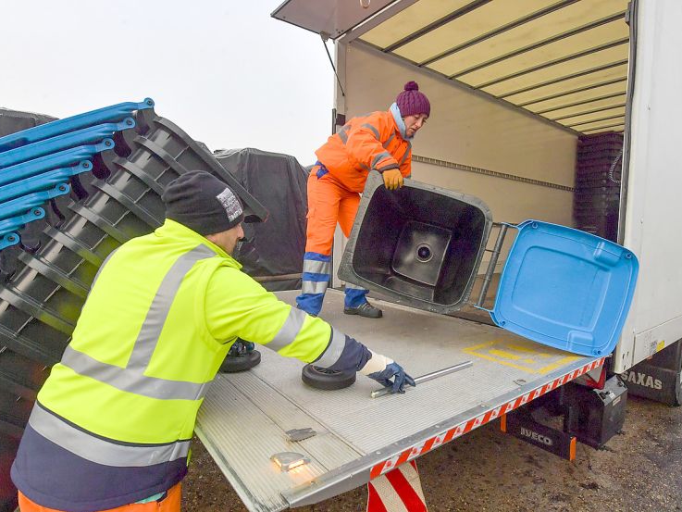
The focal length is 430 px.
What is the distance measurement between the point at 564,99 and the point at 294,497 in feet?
21.8

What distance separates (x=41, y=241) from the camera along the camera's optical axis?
1837 millimetres

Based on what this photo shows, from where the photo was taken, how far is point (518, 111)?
641 centimetres

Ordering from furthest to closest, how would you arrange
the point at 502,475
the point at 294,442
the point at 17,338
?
1. the point at 502,475
2. the point at 17,338
3. the point at 294,442

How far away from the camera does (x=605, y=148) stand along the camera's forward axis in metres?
7.61

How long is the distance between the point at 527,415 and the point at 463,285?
0.89 meters

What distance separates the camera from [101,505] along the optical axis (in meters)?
1.21

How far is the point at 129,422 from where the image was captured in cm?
123

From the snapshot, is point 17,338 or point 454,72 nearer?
point 17,338

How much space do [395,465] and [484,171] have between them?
5391 mm

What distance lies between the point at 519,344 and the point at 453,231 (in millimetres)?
1095

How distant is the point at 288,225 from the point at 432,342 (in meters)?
4.05

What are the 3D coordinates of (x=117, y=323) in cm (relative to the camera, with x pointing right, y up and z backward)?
(-63, -19, -127)

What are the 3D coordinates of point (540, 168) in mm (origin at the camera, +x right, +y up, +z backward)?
(3426, 1485, -7142)

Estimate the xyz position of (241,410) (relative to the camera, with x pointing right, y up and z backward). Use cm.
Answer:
(-37, -59, -165)

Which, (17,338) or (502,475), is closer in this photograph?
(17,338)

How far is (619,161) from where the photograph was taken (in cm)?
660

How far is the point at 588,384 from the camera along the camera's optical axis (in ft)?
7.42

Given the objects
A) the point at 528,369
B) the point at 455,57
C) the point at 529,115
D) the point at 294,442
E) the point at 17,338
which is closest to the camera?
the point at 294,442

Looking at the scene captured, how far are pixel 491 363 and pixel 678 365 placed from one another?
213cm

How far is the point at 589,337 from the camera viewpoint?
218 centimetres

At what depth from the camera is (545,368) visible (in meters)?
2.08
